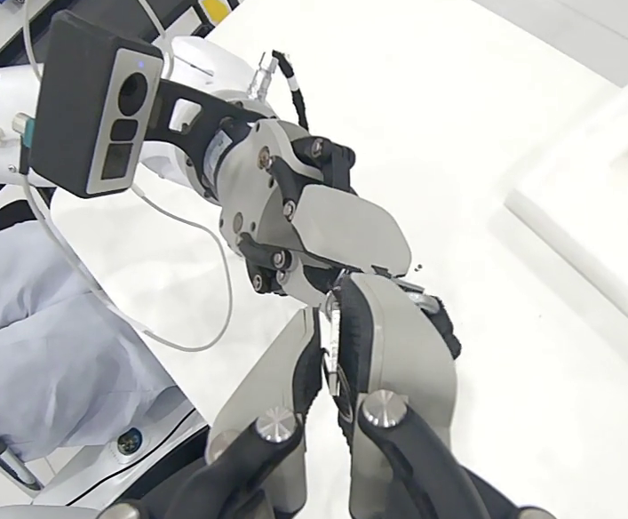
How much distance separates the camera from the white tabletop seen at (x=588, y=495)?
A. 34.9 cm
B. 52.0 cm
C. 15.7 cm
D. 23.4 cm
A
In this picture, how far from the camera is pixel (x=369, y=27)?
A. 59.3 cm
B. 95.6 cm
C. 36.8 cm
A
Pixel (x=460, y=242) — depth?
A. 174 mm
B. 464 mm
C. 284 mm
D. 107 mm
B
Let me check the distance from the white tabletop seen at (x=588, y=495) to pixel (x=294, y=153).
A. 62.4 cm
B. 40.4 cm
B
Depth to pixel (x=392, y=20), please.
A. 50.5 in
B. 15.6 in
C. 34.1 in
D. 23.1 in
D
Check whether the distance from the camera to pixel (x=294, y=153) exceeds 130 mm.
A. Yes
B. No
A
